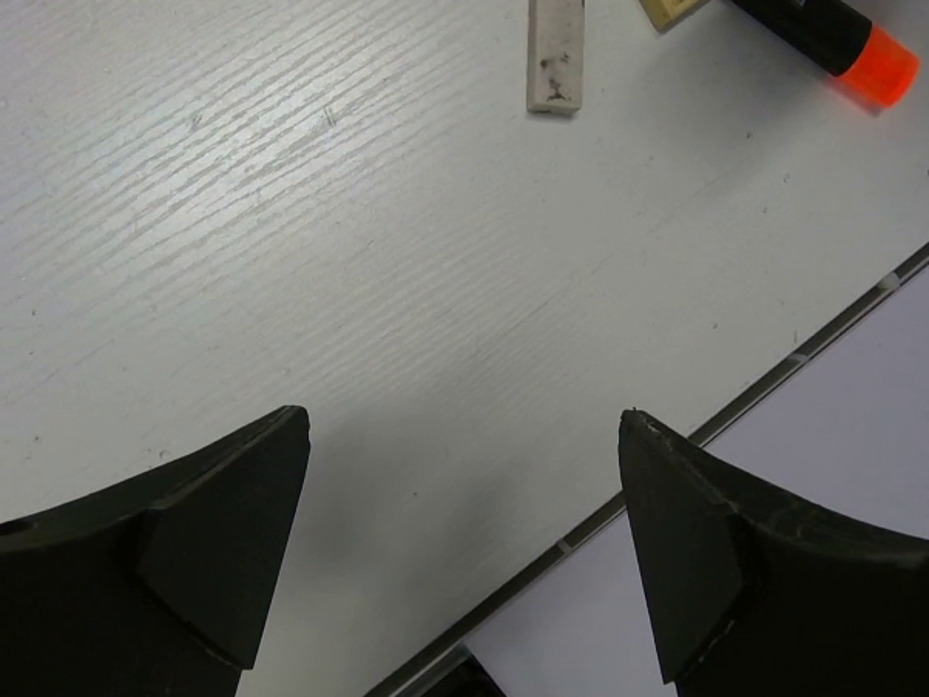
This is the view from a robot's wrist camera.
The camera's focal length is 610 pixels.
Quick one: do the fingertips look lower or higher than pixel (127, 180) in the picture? In the picture, the fingertips appear lower than pixel (127, 180).
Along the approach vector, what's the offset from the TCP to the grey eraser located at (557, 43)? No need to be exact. Around 17 cm to go.
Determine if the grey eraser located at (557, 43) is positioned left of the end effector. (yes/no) No.
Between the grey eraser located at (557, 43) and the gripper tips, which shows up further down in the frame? The gripper tips are further down in the frame.
